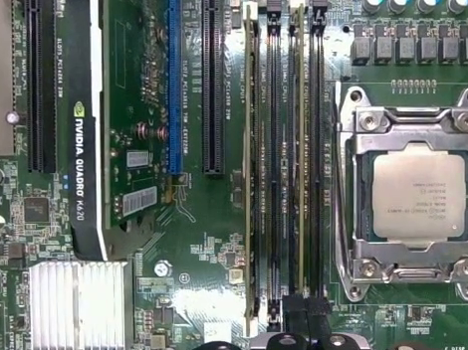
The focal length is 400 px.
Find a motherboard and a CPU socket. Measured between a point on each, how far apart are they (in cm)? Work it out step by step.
Motherboard: at (231, 117), depth ~ 18.9 cm
CPU socket: at (416, 221), depth ~ 18.3 cm
Offset in the image plane ~ 10.0 cm
Depth offset = 18.9 - 18.3 = 0.6 cm
Straight-line distance = sqrt(offset in the image plane**2 + depth offset**2) = sqrt(10.0**2 + 0.6**2) = 10.0 cm
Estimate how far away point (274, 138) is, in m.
0.19
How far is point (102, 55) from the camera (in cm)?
11.9
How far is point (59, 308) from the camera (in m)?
0.18
